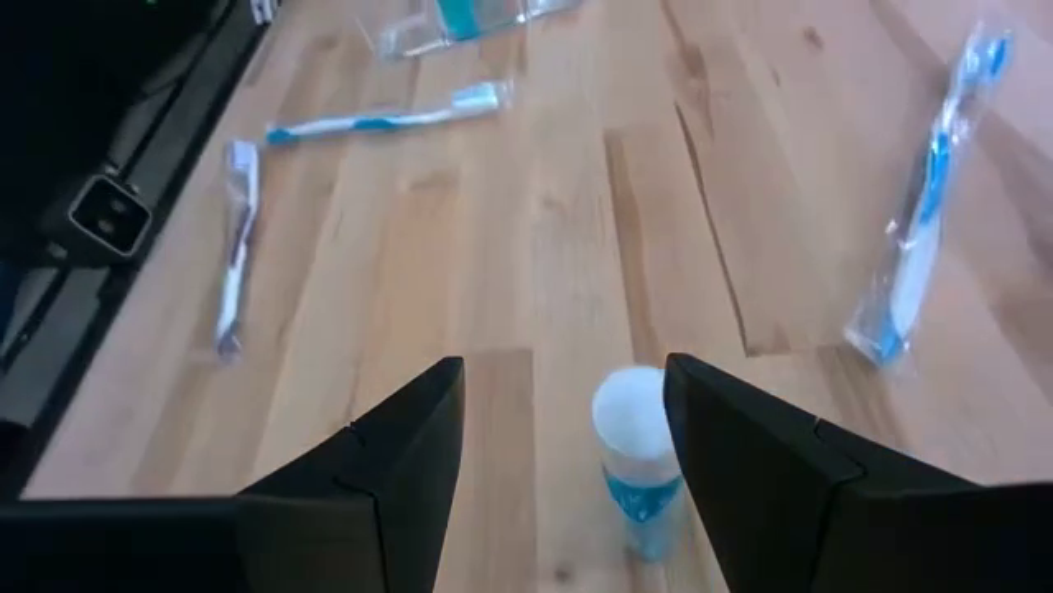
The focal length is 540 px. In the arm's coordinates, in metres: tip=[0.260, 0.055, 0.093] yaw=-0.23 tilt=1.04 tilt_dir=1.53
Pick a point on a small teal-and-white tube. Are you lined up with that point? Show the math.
Small teal-and-white tube: at (639, 448)
Going straight down, the gripper lands at: (606, 441)
Error right in the image: about 0.008 m
Error up in the image: about -0.002 m
Image right, in the arm's axes = (cos(yaw), sin(yaw)) = (cos(-0.23), sin(-0.23)) = (0.974, -0.228)
Image up, in the arm's axes = (-sin(yaw), cos(yaw)) = (0.228, 0.974)
Move = error right * image right + error up * image up = 0.008 * (0.974, -0.228) + (-0.002) * (0.228, 0.974) = (0.007, -0.004) m
New position = tip + move = (0.260, 0.055) + (0.007, -0.004) = (0.267, 0.051) m
Length of the move = sqrt(0.007^2 + (-0.004)^2) = 0.008 m
Lined up (within 0.02 m)? 0.008 < 0.02, so yes
